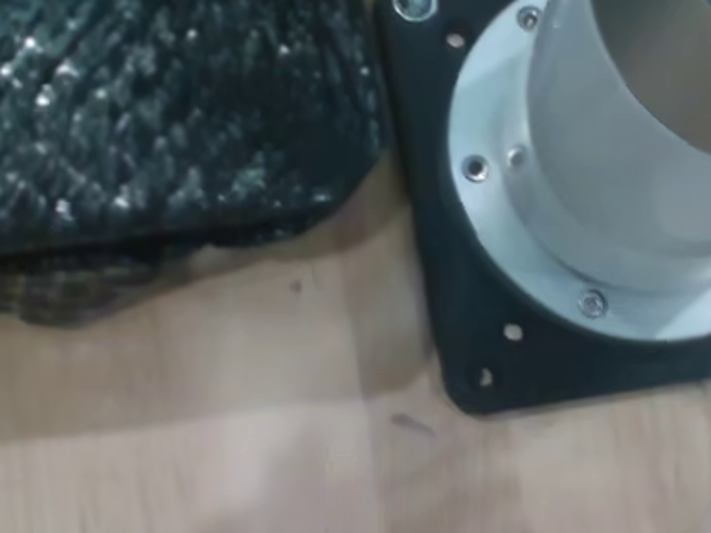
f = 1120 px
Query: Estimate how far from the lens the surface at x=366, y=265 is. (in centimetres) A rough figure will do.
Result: 35 cm.
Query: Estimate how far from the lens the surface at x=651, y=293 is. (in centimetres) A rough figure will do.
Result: 34 cm.
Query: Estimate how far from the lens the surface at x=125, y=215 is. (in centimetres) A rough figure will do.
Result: 25 cm.
